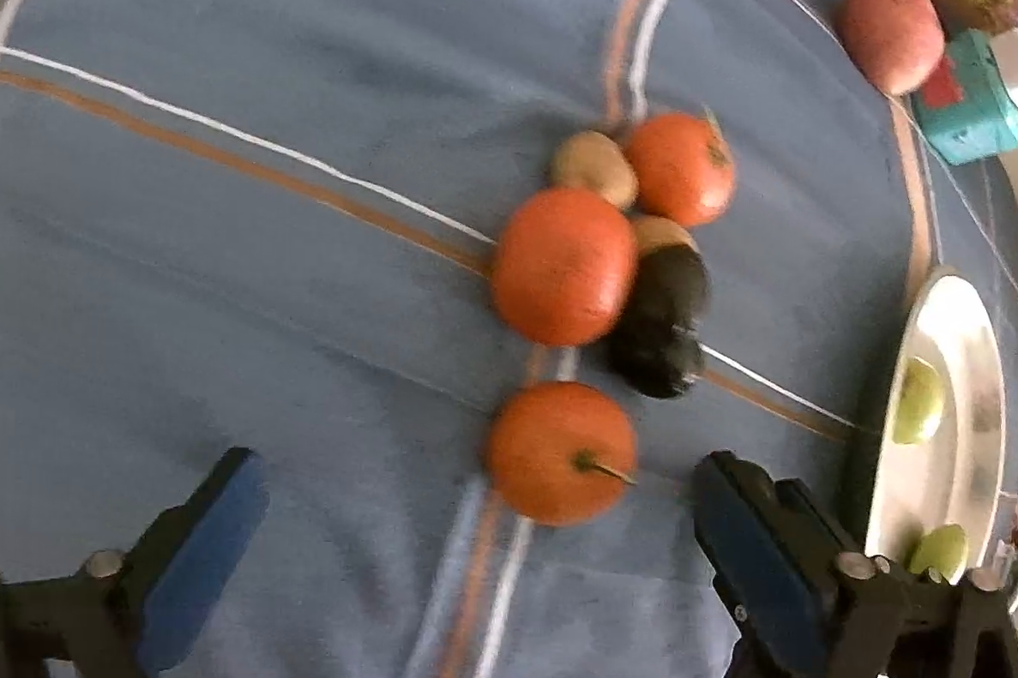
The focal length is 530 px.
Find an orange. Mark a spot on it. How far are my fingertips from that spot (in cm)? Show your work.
Where the fingertips would meet: at (475, 433), depth ≈ 13.1 cm
Orange: at (551, 440), depth ≈ 11.4 cm
Forward = object depth - fingertip depth = 11.4 - 13.1 = -1.7 cm
Right of the fingertips ≈ 1.7 cm
Down from the fingertips ≈ -0.3 cm
Straight-line distance = √(forward² + right² + down²) = √((-1.7)² + 1.7² + (-0.3)²) = 2.4 cm
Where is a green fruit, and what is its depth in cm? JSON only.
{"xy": [918, 417], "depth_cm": 16.5}
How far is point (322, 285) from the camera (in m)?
0.125
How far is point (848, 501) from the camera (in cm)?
17.7
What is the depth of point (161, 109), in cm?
11.6
